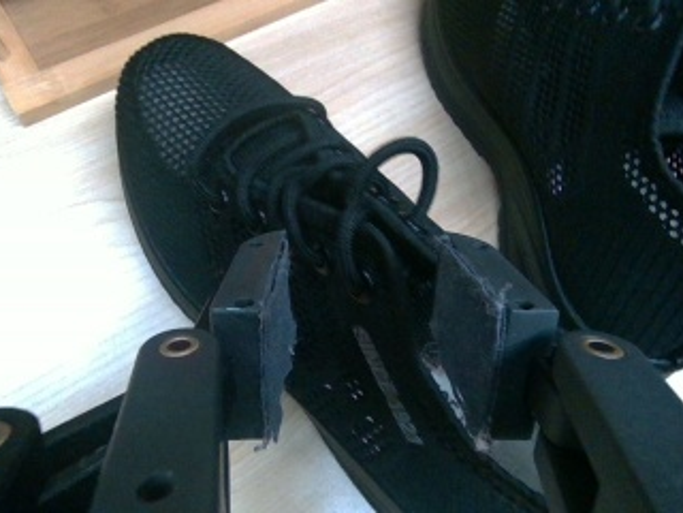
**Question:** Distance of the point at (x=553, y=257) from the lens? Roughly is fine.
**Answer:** 8 in.

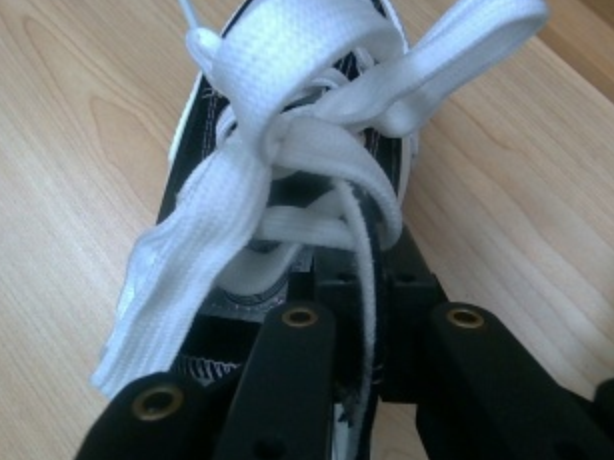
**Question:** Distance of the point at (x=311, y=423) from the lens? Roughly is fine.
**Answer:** 2 in.

